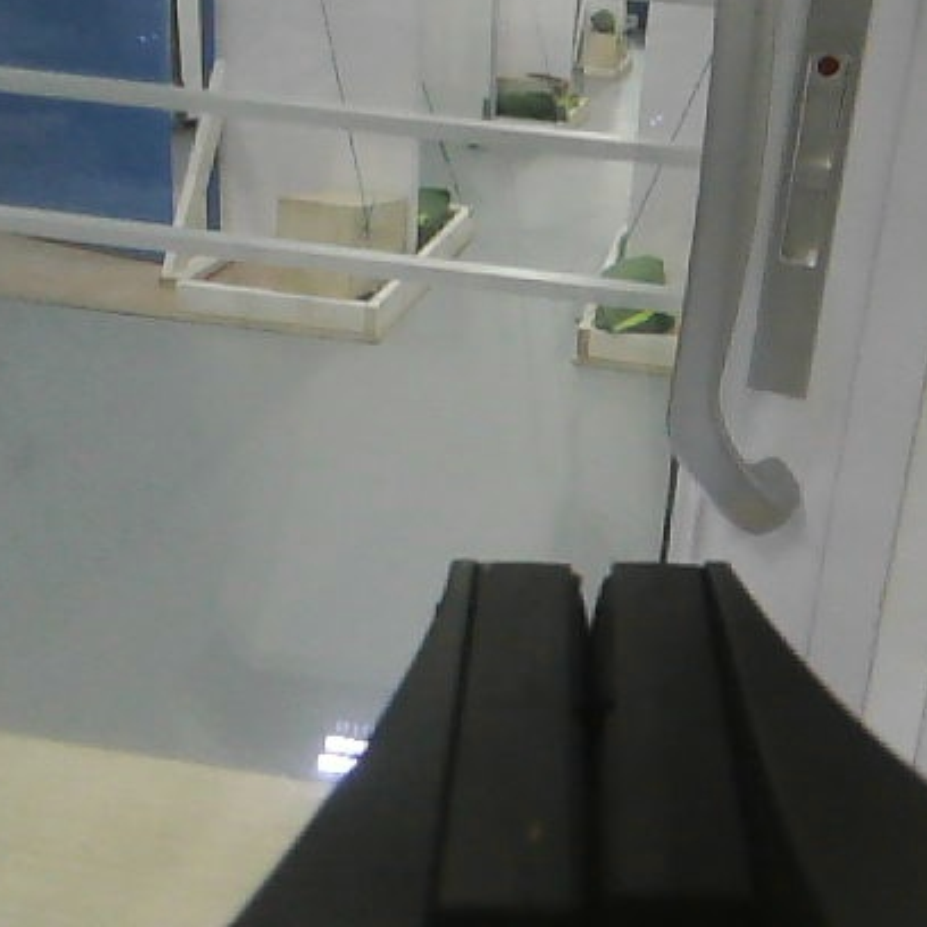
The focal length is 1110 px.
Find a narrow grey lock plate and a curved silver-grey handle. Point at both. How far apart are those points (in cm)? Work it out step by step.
Narrow grey lock plate: pixel (841, 7), depth ≈ 46.4 cm
Curved silver-grey handle: pixel (755, 494), depth ≈ 50.5 cm
Difference in the image plane ≈ 21.0 cm
Depth difference = 50.5 - 46.4 = 4.1 cm
Distance = √(difference in the image plane² + depth difference²) = √(21.0² + 4.1²) = 21.4 cm
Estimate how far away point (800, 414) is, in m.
0.524
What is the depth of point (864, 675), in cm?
57.6
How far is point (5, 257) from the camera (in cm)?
54.9
